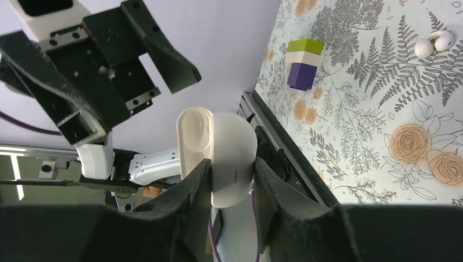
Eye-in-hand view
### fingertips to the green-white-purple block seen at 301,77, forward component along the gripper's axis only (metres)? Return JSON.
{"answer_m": 0.245}

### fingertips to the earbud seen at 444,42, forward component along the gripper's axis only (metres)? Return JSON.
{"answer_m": 0.111}

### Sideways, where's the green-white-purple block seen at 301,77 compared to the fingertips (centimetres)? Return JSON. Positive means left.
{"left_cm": -11.5}

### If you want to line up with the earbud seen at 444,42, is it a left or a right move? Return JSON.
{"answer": "right"}

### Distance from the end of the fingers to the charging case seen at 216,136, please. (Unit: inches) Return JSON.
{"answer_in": 1.3}

